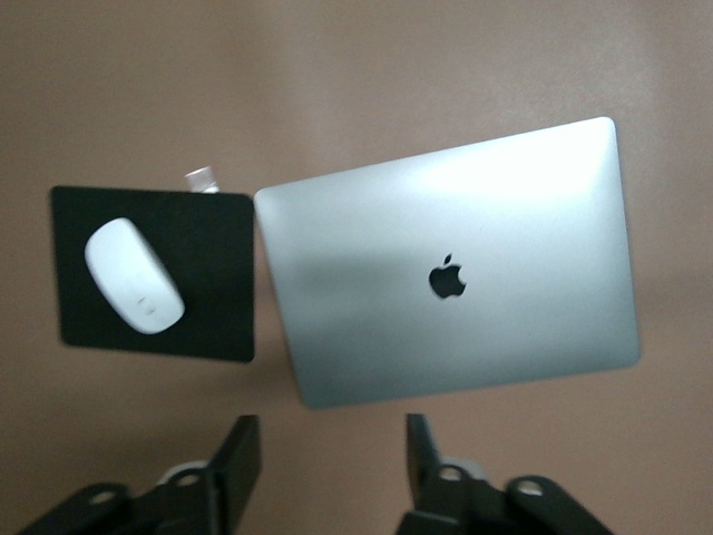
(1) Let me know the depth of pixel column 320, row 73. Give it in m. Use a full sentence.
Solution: From where the picture was taken, pixel column 320, row 73 is about 0.366 m away.
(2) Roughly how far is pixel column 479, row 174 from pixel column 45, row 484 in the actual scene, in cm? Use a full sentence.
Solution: The 3D distance between pixel column 479, row 174 and pixel column 45, row 484 comes to 55.7 cm.
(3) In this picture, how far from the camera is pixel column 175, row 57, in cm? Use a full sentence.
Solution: The camera sees pixel column 175, row 57 at a depth of 37.8 cm.
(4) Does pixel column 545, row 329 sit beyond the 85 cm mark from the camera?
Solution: No
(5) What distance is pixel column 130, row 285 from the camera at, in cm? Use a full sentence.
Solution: Measured from the camera, pixel column 130, row 285 is 39.4 cm away.
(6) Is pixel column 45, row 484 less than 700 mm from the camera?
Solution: Yes
